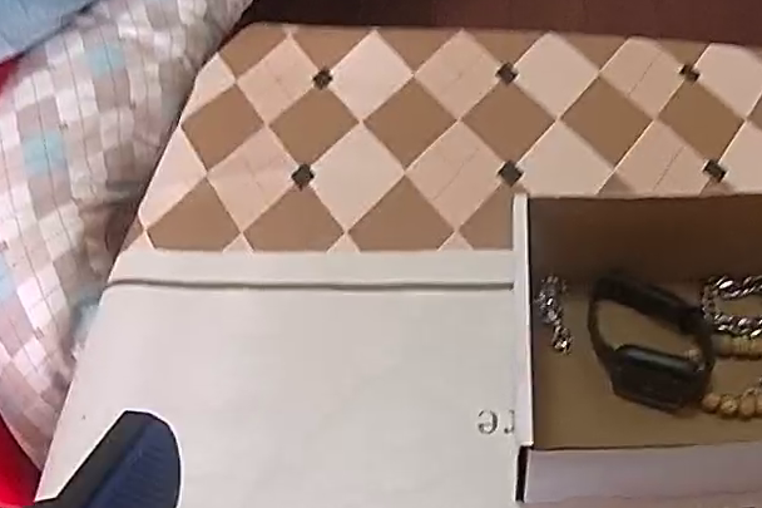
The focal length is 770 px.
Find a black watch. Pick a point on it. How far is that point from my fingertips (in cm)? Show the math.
Where the fingertips would meet: pixel (487, 394), depth ~ 13.1 cm
Black watch: pixel (661, 380), depth ~ 33.0 cm
Forward = object depth - fingertip depth = 33.0 - 13.1 = 19.9 cm
Right of the fingertips ~ 7.7 cm
Down from the fingertips ~ 4.8 cm
Straight-line distance = sqrt(forward**2 + right**2 + down**2) = sqrt(19.9**2 + 7.7**2 + 4.8**2) = 21.9 cm
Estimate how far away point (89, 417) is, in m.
0.343
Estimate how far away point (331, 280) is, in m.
0.398
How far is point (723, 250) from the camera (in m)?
0.369
